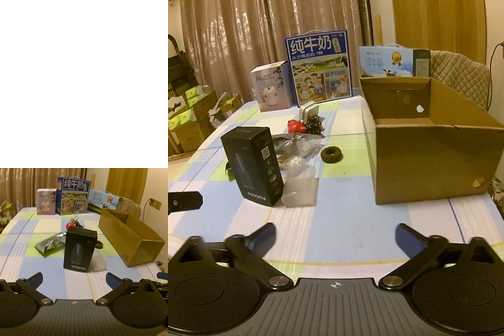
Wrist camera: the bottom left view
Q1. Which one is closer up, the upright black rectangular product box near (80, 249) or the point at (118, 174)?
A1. The upright black rectangular product box near (80, 249).

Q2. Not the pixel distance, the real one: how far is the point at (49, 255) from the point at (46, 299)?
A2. Roughly 30.1 centimeters.

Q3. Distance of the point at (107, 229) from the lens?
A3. Roughly 49.7 centimeters.

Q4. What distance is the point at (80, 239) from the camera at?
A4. Roughly 24.6 centimeters.

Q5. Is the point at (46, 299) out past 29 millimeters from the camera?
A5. Yes.

